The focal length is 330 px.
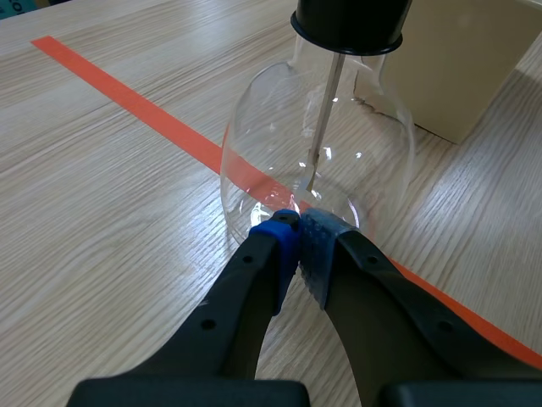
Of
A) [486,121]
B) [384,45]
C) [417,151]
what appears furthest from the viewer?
[486,121]

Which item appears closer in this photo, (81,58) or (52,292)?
(52,292)

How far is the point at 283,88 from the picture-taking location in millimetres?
129

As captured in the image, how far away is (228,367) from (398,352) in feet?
0.127

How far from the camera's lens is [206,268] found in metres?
0.183

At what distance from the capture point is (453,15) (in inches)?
8.41

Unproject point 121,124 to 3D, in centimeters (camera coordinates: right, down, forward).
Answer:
(-11.4, -6.5, 24.9)

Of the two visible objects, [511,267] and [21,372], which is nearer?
[21,372]

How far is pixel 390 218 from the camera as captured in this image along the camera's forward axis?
21.5 centimetres

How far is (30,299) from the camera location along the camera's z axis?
166 millimetres

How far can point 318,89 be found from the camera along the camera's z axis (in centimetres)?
12.1

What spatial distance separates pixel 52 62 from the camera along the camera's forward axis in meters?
0.294

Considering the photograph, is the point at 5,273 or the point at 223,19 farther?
the point at 223,19

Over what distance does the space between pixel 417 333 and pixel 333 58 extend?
89 millimetres

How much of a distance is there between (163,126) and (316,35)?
17.2cm

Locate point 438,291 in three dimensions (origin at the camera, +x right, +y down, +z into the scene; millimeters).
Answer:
(92, 45, 185)

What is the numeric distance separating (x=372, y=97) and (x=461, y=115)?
16.4cm

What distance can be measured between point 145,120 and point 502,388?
10.33 inches

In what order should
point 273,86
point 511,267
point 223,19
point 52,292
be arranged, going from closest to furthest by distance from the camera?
point 273,86 < point 52,292 < point 511,267 < point 223,19

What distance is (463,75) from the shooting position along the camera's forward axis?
231 mm

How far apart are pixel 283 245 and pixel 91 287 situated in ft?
0.394

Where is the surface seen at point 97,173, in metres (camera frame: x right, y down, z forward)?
(-0.116, -0.024, 0.218)

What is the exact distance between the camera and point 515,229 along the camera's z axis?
0.709 ft
